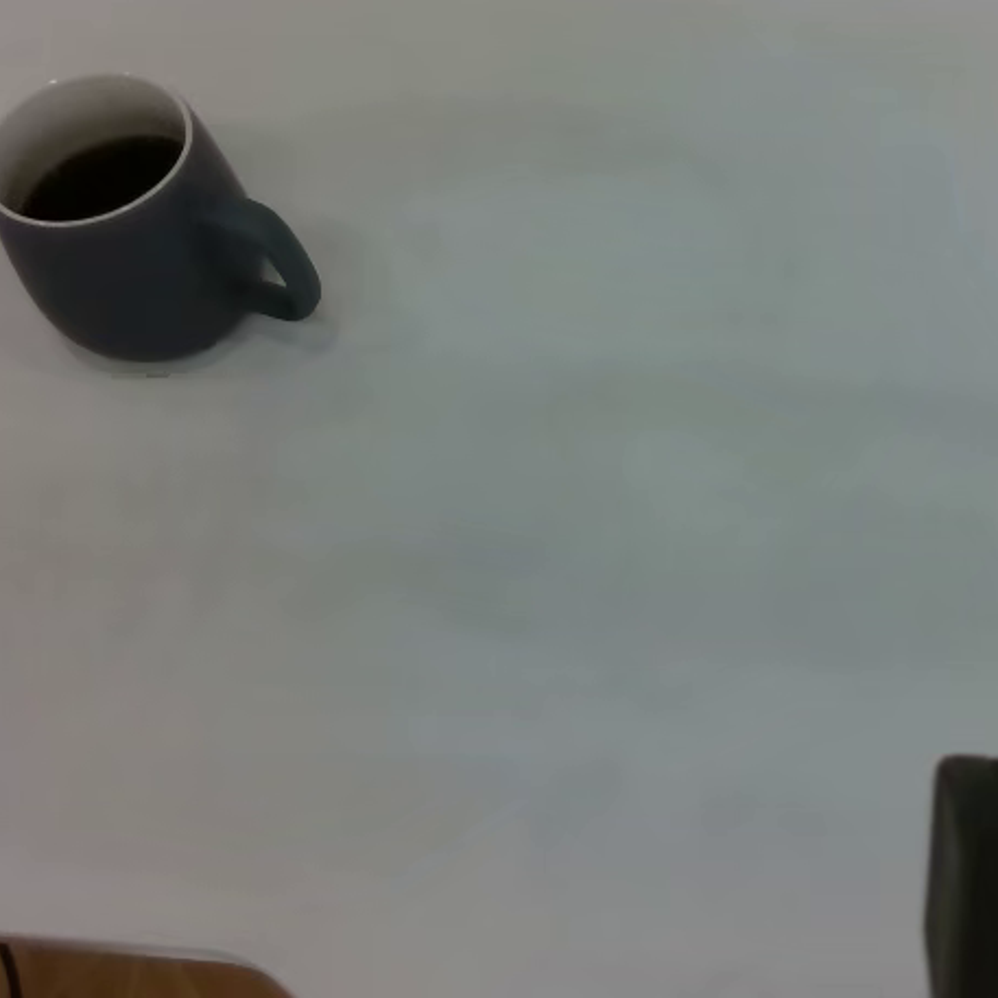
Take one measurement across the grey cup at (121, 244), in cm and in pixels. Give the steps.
Real size ≈ 9.8 cm
Edge pixels: (42, 309), (225, 159)
Apparent size = √((225 − 42)² + (309 − 159)²) = 237 px
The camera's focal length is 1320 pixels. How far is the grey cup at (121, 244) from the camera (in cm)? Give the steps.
Depth = focal length × real size / apparent size = 1320 × 9.8 / 237 = 54.6 cm
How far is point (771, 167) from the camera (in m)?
0.63
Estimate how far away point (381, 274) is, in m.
0.60
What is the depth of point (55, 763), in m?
0.49
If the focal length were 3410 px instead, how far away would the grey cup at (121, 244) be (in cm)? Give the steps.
Depth = focal length × real size / apparent size = 3410 × 9.8 / 237 = 141.0 cm
